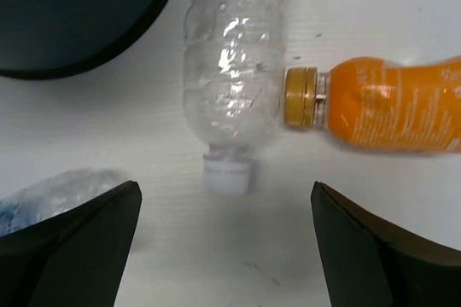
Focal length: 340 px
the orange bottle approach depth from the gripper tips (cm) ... 6.3
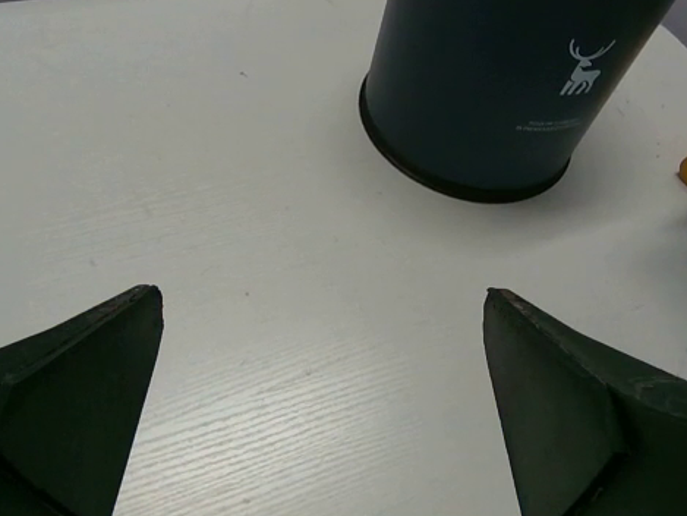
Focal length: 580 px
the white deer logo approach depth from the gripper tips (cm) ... 29.1
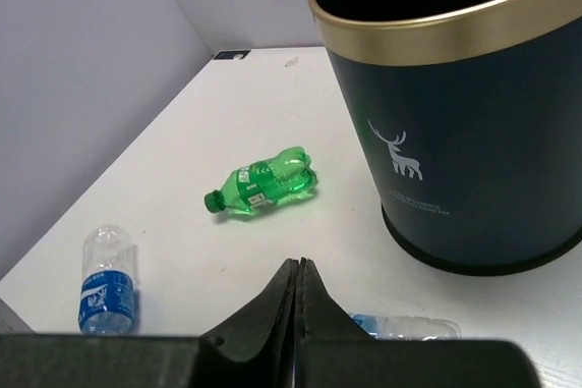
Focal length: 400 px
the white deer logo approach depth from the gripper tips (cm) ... 15.5
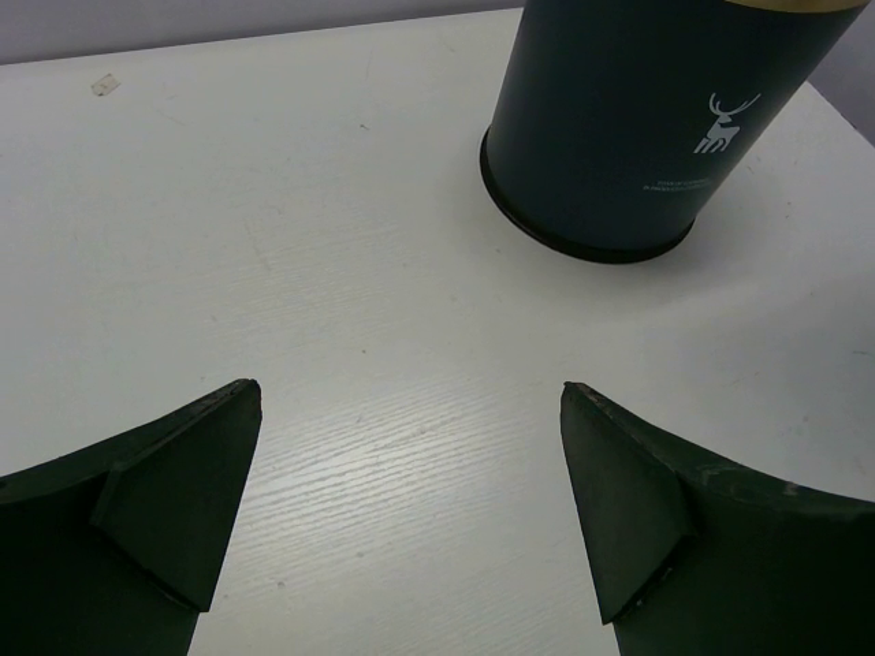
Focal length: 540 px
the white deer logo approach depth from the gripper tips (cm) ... 27.2
